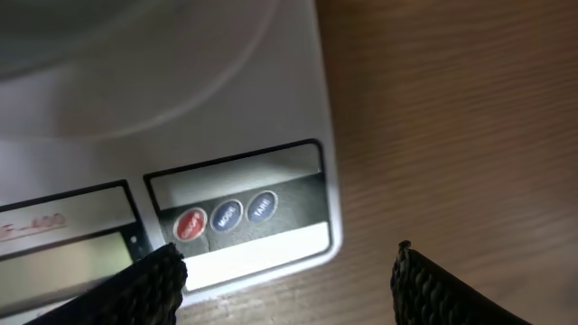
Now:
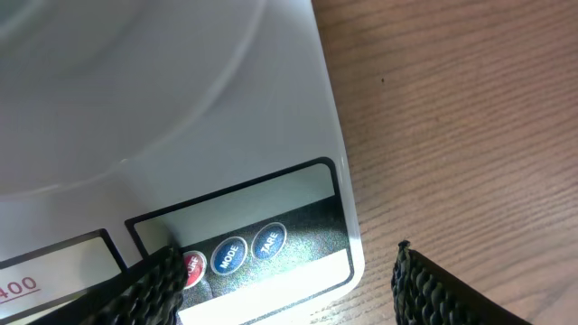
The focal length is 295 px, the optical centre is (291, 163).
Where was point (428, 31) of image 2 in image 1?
[413, 43]
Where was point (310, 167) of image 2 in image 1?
[301, 146]
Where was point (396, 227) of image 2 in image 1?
[372, 211]
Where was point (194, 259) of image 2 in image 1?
[197, 215]
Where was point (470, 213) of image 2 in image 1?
[439, 206]
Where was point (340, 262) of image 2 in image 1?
[320, 233]
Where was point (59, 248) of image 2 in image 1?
[86, 192]
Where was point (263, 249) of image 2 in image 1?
[256, 213]
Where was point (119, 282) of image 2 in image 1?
on the gripper
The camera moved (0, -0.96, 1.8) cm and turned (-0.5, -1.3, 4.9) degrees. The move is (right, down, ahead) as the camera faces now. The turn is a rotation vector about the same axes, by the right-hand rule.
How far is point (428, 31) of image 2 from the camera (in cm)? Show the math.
In image 1: (413, 43)
Lens distortion: small
With the camera's turn undone = (413, 43) rotated by (0.5, 1.3, -4.9) degrees = (410, 28)
Shift in x = 410 - 428 = -18 px
Pixels from centre = 410 - 291 = 119 px
Depth = (focal length * move right - pixels from centre * move ahead) / shift = (295 * 0 - 119 * 1.8) / (-18) = (0 - 214.2) / (-18) = -214.2 / (-18) = 11.9 cm
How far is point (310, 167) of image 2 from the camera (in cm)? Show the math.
In image 1: (301, 146)
Lens distortion: small
With the camera's turn undone = (301, 146) rotated by (0.5, 1.3, -4.9) degrees = (306, 142)
Shift in y = 142 - 167 = -25 px
Pixels from centre = 142 - 163 = -21 px
Depth = (focal length * move down - pixels from centre * move ahead) / shift = (295 * (-0.96) - (-21) * 1.8) / (-25) = (-283.2 - (-37.8)) / (-25) = -245.4 / (-25) = 9.8 cm
